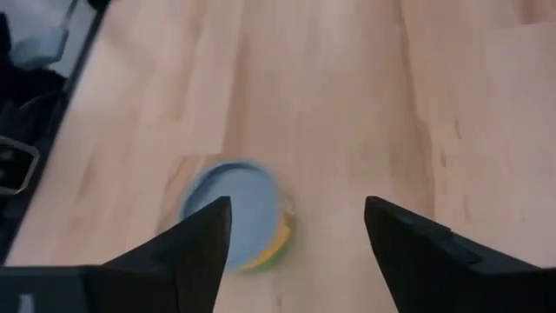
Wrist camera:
Which sits further from the lens, the surface at (33, 173) or the surface at (18, 276)?
Answer: surface at (33, 173)
How far is the surface at (33, 173) located from the surface at (311, 239) (centimeters)? A rough figure will do. Number only.
Answer: 27
Which is more close to camera, the surface at (486, 16) or the surface at (457, 153)?
Answer: surface at (457, 153)
What's the straight distance from the surface at (457, 153) over to the surface at (318, 179) (centimeters)? A rough figure will do. Number only.
Answer: 8
In this photo, does the surface at (318, 179) lie less than 10 cm from the point the shot was taken from?
Answer: No
What's the z-distance of the surface at (311, 239) from the camera (centimeters)? A rough figure will do. Number only.
Answer: 17
Quick one: depth of the surface at (520, 207) (centimeters)? A rough figure will do. Number only.
Answer: 14
